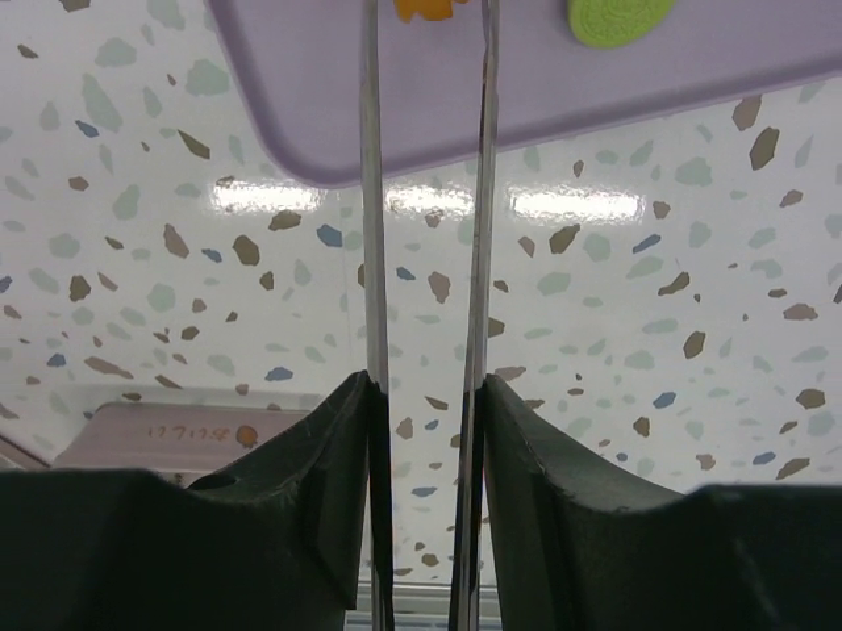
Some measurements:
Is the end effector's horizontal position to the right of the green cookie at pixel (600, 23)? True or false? false
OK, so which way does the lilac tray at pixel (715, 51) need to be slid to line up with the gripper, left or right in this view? left
